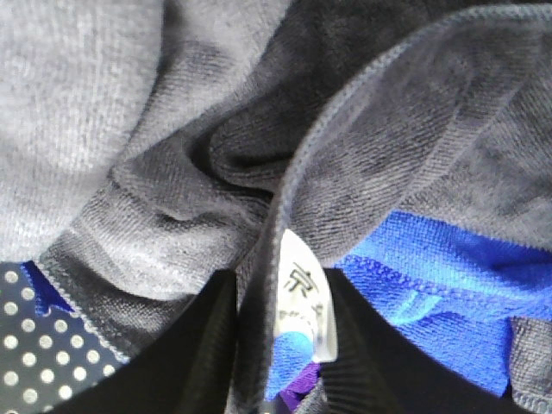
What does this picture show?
A close-up of a pile of grey and bright blue cloths, with dark gripper fingers at the bottom and a dark surface with white dots in the lower left corner.
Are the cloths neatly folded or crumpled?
crumpled in a loose pile
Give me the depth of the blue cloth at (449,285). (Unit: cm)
14.7 centimeters
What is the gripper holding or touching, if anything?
a raised edge of grey cloth
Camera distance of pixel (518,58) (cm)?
12.7 centimeters
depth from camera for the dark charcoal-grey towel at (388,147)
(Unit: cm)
13.5 centimeters
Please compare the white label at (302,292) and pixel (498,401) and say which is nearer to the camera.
Pixel (498,401)
